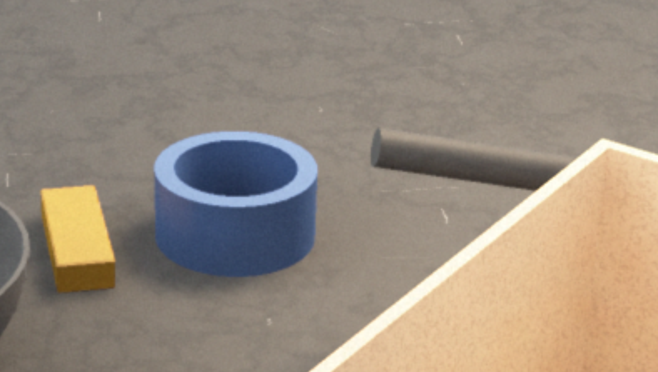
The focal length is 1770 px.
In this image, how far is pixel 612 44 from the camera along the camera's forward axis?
138.9 cm

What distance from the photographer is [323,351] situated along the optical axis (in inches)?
38.99

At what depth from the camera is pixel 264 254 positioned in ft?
3.460

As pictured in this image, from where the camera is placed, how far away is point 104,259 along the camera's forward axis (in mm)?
1029

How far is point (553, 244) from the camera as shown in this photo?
82.4 centimetres

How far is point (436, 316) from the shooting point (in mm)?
737

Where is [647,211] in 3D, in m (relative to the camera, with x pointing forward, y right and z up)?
(0.848, 0.149, -0.012)

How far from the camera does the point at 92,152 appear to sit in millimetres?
1194

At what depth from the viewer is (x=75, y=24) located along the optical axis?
1391 mm

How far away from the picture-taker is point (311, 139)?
48.20 inches
